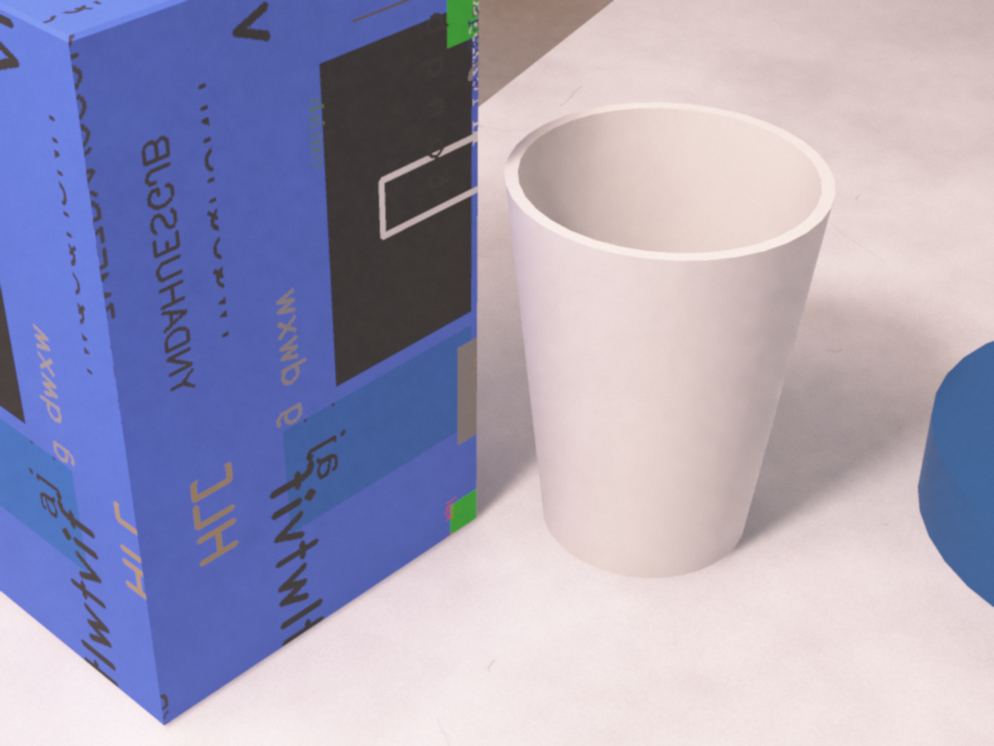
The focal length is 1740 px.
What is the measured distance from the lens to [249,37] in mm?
324

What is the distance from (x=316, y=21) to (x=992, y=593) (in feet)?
0.707

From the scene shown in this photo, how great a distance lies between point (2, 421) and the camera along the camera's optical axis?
380 millimetres

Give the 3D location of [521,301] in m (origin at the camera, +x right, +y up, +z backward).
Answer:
(0.006, 0.017, -0.407)

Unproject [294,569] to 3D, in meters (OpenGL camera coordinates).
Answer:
(-0.047, -0.045, -0.400)

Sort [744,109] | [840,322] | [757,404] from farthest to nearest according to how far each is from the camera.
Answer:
[744,109] > [840,322] > [757,404]

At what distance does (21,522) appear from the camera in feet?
1.301

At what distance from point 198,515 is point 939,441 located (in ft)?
0.622

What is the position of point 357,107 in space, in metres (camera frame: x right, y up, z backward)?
(-0.028, 0.054, -0.353)

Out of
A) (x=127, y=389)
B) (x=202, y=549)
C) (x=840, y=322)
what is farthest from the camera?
(x=840, y=322)

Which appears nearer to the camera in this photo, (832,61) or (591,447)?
(591,447)

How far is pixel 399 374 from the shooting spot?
0.400 metres

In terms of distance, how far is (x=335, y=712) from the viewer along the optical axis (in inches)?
15.47

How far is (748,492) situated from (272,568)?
0.119m

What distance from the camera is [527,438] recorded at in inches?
18.82

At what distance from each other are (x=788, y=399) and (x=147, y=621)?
205 millimetres

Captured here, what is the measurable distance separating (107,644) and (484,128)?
295 mm

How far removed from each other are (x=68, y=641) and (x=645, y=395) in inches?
5.77

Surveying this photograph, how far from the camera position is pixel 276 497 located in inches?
15.14

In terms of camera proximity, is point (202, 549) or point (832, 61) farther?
point (832, 61)

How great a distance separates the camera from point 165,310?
336 mm

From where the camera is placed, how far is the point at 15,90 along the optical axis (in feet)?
1.030

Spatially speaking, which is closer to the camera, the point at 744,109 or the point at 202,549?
the point at 202,549
